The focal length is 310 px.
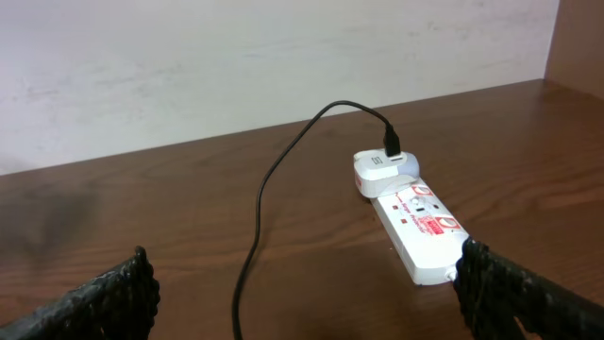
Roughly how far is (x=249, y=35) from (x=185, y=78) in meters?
0.14

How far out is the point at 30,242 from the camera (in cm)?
41.7

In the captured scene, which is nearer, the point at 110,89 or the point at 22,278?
the point at 22,278

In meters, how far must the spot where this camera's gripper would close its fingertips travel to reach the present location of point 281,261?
0.23

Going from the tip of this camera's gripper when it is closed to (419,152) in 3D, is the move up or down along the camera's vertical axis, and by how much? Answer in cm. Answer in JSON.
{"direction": "up", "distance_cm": 5.9}

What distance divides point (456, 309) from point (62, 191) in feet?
2.01

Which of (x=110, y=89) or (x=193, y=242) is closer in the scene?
(x=193, y=242)

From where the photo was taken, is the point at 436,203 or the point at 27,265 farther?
the point at 27,265

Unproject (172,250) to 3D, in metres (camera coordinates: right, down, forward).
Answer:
(-0.148, 0.096, 0.356)

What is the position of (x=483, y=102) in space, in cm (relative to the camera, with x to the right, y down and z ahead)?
(34.5, -12.3, 56.8)

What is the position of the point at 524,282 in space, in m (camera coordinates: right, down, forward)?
(0.050, 0.025, 0.067)

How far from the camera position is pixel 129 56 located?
1.734 feet

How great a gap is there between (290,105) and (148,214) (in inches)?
12.72

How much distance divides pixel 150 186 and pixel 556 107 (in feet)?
2.25

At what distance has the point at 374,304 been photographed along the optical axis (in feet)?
0.85

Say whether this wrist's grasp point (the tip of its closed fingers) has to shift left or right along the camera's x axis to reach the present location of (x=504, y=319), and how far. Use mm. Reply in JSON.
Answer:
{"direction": "right", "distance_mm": 51}

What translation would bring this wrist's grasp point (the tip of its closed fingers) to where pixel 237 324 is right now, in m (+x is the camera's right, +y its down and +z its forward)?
(-0.053, 0.100, 0.169)

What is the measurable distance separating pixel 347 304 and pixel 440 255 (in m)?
0.09

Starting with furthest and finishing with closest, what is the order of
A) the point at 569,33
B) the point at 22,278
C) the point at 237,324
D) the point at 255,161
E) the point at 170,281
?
the point at 569,33 → the point at 255,161 → the point at 22,278 → the point at 170,281 → the point at 237,324

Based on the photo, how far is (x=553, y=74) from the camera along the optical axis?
23.53 inches

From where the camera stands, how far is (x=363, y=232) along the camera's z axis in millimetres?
333

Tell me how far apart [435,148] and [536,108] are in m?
0.22

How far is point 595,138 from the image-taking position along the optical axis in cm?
41.8

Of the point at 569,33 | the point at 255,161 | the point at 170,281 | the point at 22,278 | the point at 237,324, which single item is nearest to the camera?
the point at 237,324

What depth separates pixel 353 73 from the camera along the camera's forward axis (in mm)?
583

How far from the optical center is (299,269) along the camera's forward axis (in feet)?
1.00

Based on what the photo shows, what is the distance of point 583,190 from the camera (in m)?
0.34
